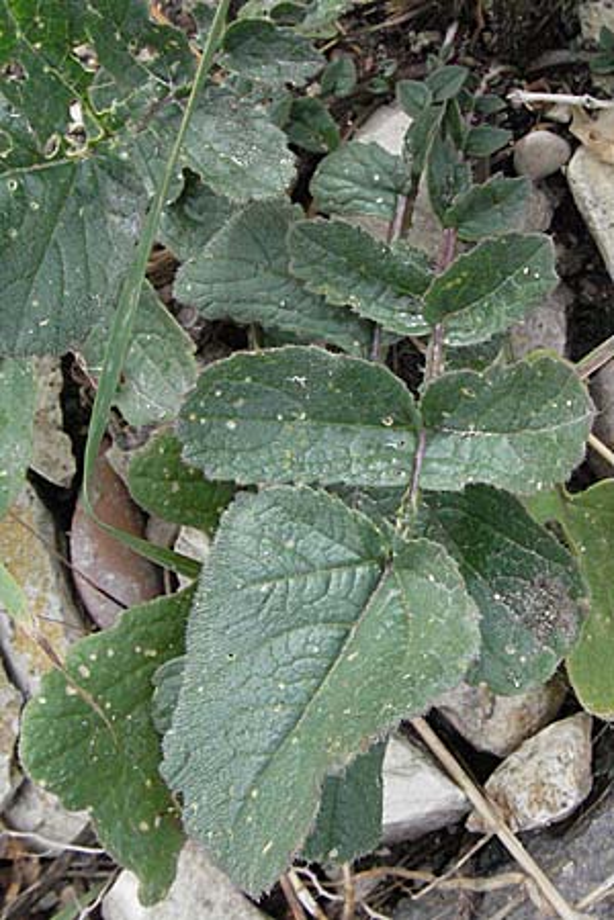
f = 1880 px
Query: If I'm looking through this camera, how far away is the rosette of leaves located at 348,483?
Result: 41.7 cm
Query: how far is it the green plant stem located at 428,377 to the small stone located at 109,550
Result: 12.9 cm
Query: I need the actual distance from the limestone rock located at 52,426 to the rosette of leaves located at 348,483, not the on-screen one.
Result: 14.3 cm
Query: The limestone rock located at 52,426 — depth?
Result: 53.3 cm
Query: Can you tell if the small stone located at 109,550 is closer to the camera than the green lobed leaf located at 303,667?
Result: no
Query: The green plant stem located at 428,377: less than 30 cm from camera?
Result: no
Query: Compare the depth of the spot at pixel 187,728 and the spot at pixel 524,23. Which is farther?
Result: the spot at pixel 524,23
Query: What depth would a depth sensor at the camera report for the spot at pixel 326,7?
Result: 46.3 cm
